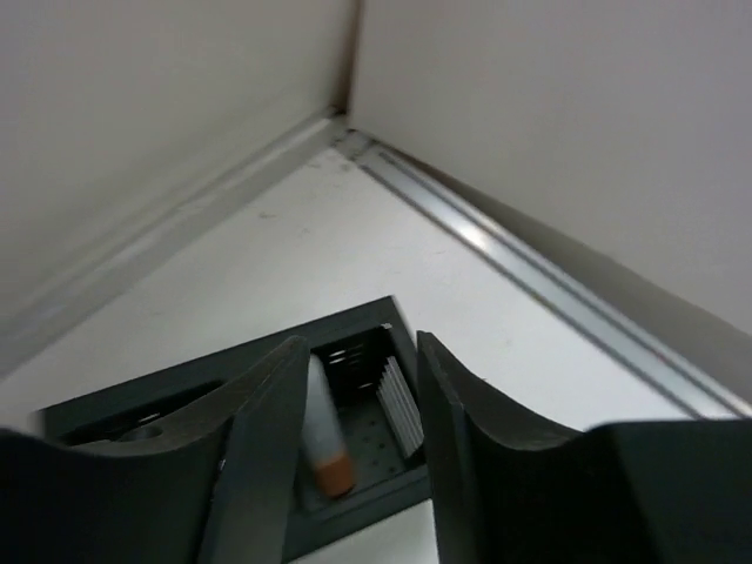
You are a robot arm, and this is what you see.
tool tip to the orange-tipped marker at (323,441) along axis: 2 cm
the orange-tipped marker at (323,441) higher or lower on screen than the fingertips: lower
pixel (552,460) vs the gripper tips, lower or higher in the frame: lower
